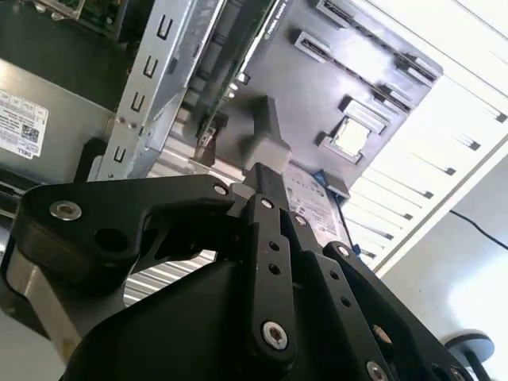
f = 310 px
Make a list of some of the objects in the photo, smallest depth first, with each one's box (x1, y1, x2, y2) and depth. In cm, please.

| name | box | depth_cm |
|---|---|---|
| open metal computer case | [0, 0, 442, 214] | 20.7 |
| green circuit board | [59, 0, 127, 34] | 29.5 |

